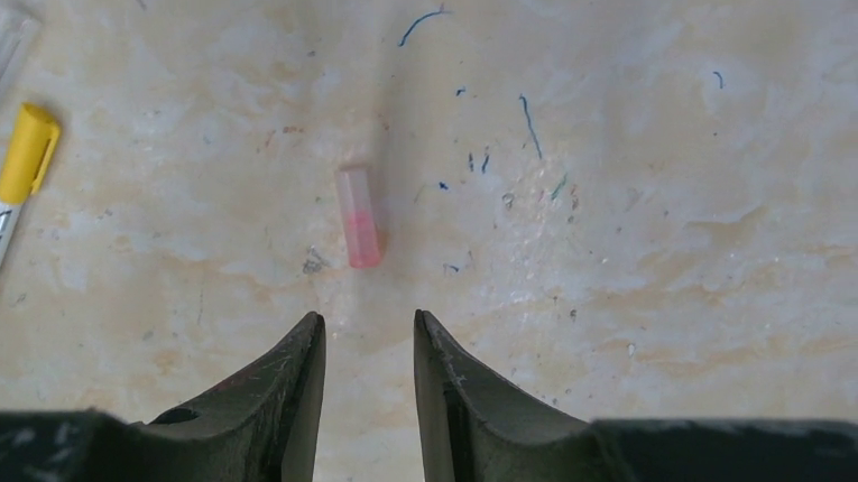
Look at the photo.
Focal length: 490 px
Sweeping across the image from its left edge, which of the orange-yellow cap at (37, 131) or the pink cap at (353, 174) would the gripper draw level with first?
the orange-yellow cap
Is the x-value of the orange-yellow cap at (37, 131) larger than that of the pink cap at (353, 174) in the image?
no
